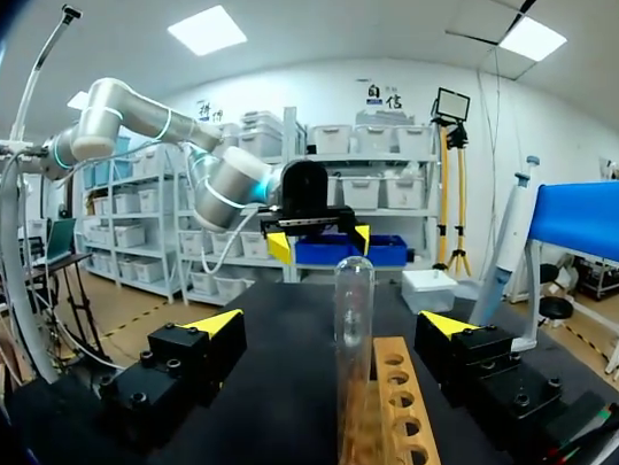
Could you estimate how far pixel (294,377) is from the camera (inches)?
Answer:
11.9 in
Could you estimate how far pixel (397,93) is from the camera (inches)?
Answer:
81.7 in
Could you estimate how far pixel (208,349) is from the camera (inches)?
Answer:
2.8 in
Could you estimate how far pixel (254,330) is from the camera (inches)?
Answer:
17.6 in
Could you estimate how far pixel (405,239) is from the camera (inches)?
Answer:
87.5 in
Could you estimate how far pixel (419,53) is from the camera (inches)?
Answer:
71.7 in
